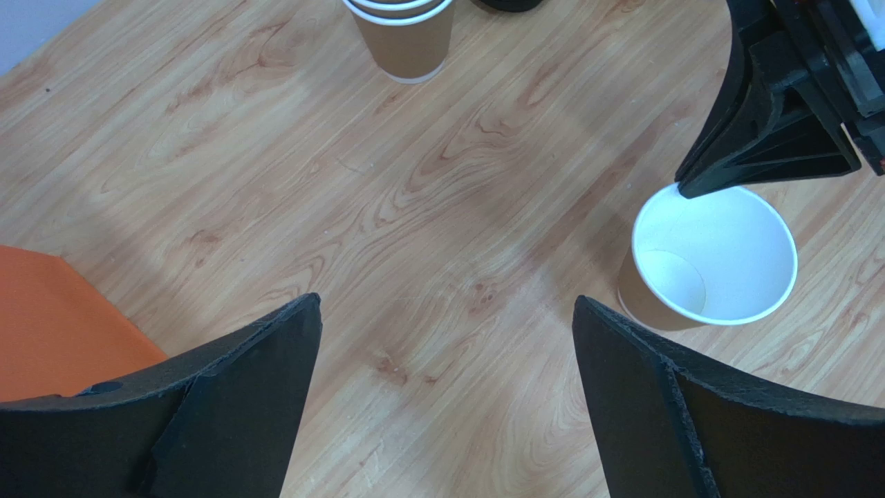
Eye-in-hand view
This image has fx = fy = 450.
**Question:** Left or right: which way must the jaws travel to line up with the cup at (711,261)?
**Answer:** right

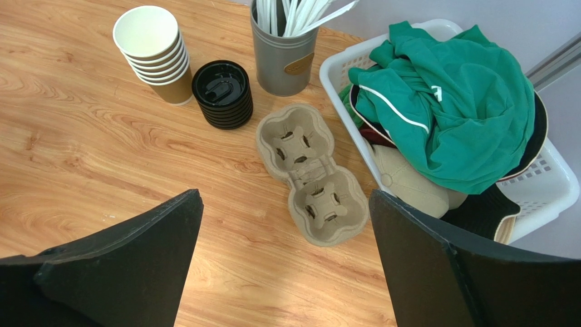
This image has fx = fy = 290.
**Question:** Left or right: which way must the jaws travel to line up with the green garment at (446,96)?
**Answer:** right

